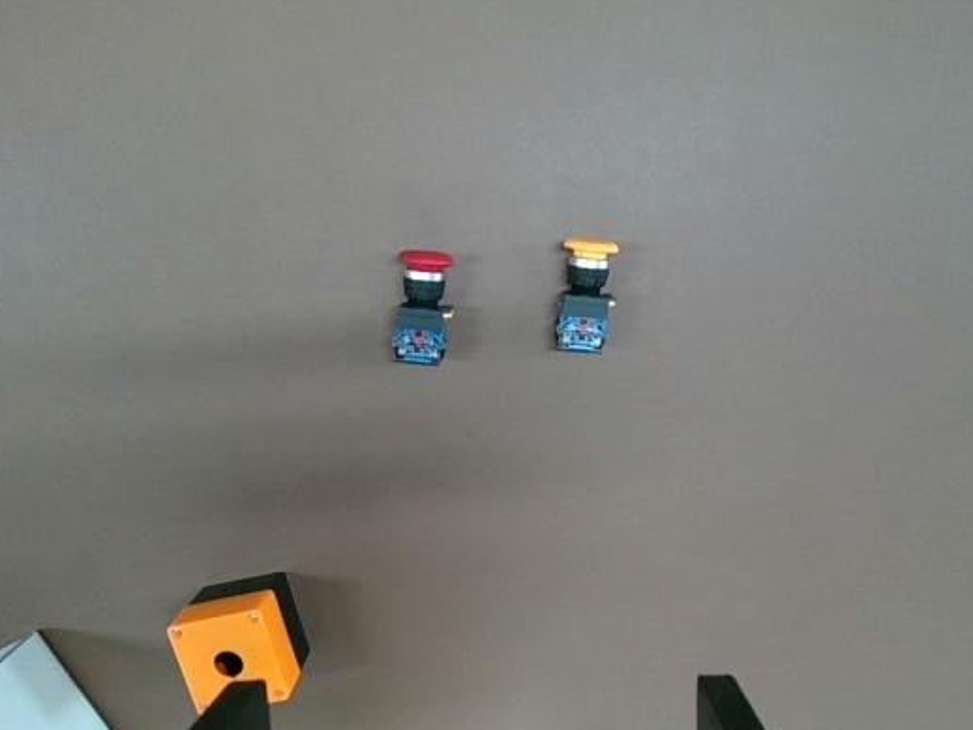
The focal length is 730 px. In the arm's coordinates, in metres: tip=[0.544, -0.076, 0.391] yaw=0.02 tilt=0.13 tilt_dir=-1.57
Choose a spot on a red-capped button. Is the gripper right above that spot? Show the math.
Red-capped button: pixel (428, 261)
Where the gripper would land: (511, 378)
Gap right in the image ≈ -0.054 m
Gap up in the image ≈ 0.088 m
Image right, in the arm's axes = (cos(yaw), sin(yaw)) = (cos(0.02), sin(0.02)) = (1.000, 0.020)
Image up, in the arm's axes = (-sin(yaw), cos(yaw)) = (-0.020, 1.000)
Move = gap right · image right + gap up · image up = -0.054 · (1.000, 0.020) + 0.088 · (-0.020, 1.000) = (-0.056, 0.087) m
Goal = tip + move = (0.544, -0.076) + (-0.056, 0.087) = (0.488, 0.011) m
Distance to move = √((-0.056)² + 0.087²) = 0.103 m
Lined up (within 0.02 m)? 0.103 ≥ 0.02, so no
